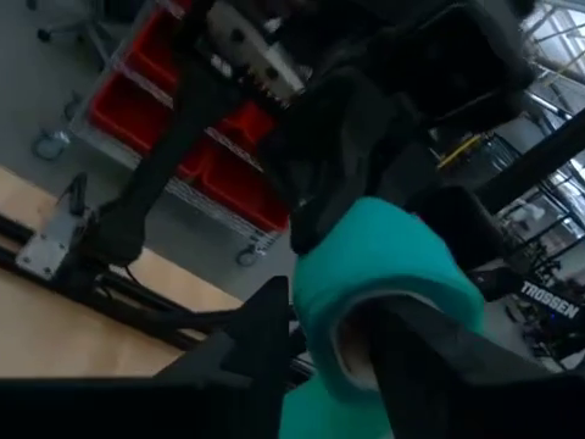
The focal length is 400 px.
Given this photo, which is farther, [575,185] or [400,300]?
[575,185]

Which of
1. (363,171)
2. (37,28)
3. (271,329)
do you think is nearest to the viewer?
(271,329)

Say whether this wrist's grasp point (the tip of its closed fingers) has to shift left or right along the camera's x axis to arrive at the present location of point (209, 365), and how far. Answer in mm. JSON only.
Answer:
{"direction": "left", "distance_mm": 22}

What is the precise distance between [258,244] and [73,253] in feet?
5.57

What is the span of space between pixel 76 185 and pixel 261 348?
0.77 m

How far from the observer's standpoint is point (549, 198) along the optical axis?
14.776 feet

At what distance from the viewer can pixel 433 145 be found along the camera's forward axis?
7.60 inches

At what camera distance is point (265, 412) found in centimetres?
6.1

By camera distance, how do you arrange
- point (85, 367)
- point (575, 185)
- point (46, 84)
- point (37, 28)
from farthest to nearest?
point (575, 185), point (37, 28), point (46, 84), point (85, 367)

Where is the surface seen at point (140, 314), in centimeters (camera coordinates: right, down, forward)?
(-24.9, 15.5, 64.2)

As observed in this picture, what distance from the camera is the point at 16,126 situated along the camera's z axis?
1.77 meters

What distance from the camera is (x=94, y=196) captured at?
1830 mm

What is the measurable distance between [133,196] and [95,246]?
0.301 ft

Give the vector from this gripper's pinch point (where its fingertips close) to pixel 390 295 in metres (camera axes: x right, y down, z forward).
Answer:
(0.013, -0.003, -0.020)

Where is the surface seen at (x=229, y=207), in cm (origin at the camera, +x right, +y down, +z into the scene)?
(-33.5, -6.1, 209.9)

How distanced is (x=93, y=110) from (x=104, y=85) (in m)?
0.13

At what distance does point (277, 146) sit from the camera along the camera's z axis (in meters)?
0.18

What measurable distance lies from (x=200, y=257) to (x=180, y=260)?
0.428 ft

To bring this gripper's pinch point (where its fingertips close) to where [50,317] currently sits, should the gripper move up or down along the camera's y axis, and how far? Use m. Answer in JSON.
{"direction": "down", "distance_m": 0.120}

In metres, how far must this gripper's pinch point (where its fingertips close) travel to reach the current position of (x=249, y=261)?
2.20

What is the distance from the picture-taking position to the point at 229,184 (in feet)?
6.88

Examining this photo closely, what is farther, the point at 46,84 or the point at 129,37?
the point at 46,84

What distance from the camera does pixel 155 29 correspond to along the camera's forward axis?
170.9 cm

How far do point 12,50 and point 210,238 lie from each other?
1462 mm

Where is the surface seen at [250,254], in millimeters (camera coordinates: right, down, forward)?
(-244, 201, 2278)

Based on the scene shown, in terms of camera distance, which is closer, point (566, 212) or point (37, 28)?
point (37, 28)

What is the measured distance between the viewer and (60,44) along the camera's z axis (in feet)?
8.15
